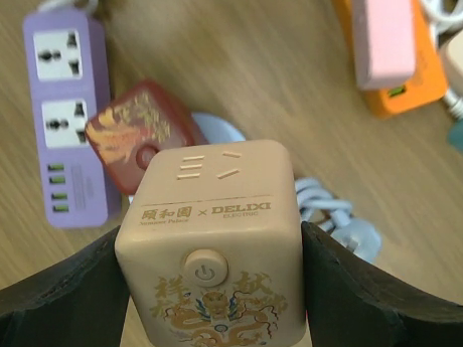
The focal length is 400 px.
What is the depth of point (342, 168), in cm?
31.7
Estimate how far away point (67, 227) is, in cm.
33.1
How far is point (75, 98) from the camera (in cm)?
28.8
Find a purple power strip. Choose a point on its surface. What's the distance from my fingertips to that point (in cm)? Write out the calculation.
Where the fingertips would meet: at (217, 231), depth ≈ 14.9 cm
Purple power strip: at (64, 38), depth ≈ 28.4 cm
Ahead = object depth - fingertip depth = 28.4 - 14.9 = 13.5 cm
Right of the fingertips ≈ -11.5 cm
Down from the fingertips ≈ -12.1 cm
Total distance = √(ahead² + right² + down²) = √(13.5² + (-11.5)² + (-12.1)²) = 21.5 cm
